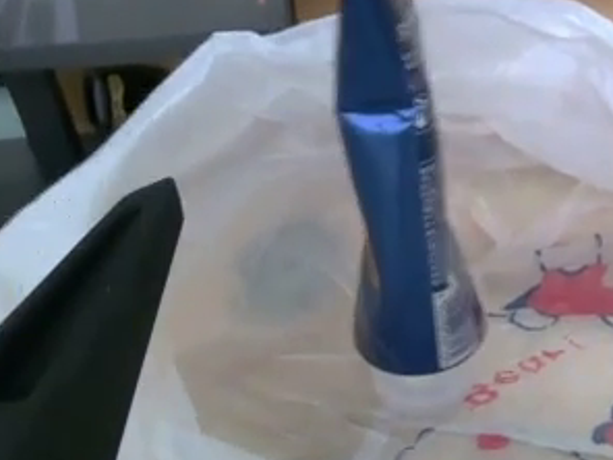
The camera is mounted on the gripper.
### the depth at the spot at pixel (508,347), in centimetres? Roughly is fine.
30 centimetres

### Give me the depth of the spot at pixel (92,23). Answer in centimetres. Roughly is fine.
51 centimetres

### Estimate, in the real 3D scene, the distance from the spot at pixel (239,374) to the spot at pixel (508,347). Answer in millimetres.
122 millimetres

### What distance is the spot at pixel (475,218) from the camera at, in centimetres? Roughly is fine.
34 centimetres

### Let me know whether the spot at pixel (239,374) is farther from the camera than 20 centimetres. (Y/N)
Y

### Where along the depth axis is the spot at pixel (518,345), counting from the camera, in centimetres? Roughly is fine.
30 centimetres

